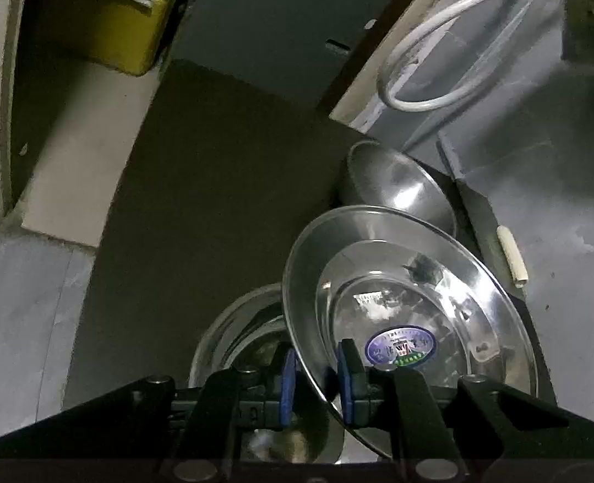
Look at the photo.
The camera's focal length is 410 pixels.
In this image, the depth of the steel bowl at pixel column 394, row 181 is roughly 41.2 cm.
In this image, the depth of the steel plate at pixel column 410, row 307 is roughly 23.5 cm.
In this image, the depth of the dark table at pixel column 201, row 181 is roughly 32.7 cm.
